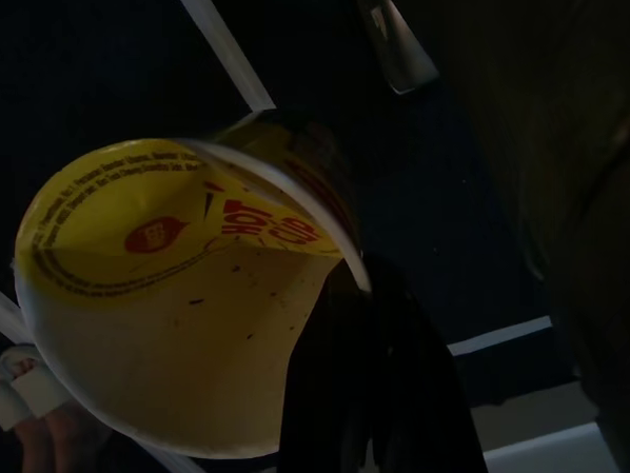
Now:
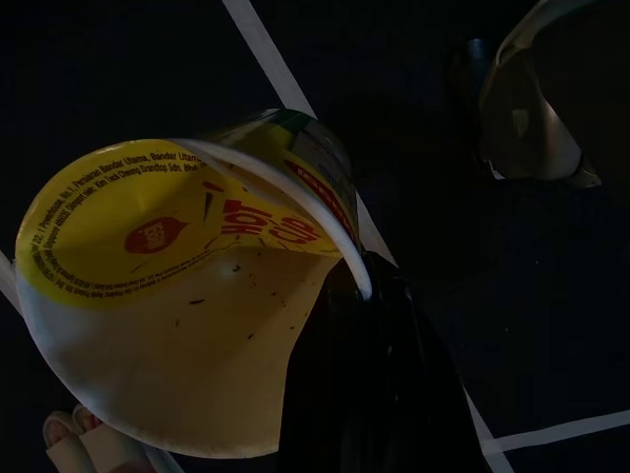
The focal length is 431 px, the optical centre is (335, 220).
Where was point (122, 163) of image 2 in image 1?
on the gripper
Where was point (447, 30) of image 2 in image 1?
out of view
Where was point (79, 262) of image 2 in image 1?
on the gripper
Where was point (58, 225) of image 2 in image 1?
on the gripper
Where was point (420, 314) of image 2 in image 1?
on the gripper
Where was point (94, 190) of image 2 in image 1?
on the gripper
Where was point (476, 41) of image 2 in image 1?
out of view
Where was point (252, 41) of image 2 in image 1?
out of view
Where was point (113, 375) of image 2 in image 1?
on the gripper
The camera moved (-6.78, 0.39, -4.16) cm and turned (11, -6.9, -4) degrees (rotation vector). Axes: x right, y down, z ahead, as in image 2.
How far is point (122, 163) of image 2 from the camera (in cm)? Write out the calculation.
Same point in image 1: it moves with the camera, so can't triangulate
Depth by eye ≈ 9.0 cm
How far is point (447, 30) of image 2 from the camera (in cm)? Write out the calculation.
Same point in image 1: out of view, so can't triangulate
Depth by eye ≈ 52.6 cm
